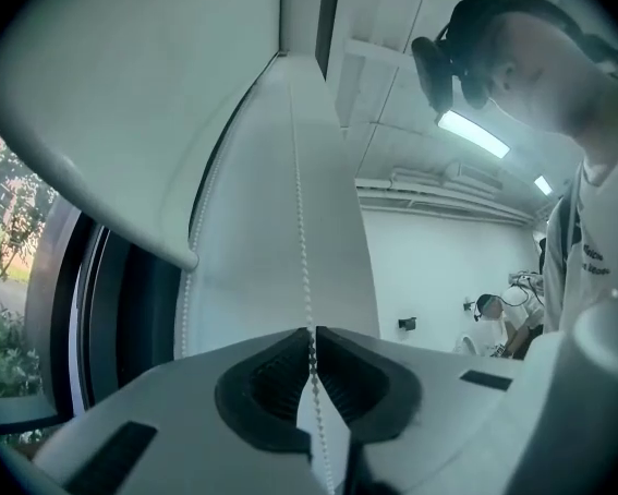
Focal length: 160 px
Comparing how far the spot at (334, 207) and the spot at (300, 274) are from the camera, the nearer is the spot at (300, 274).
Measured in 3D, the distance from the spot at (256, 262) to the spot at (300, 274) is 54 millimeters.
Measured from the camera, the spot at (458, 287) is 1717 millimeters away.
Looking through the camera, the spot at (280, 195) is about 215 millimeters away.
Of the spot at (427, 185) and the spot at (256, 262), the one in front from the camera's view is the spot at (256, 262).
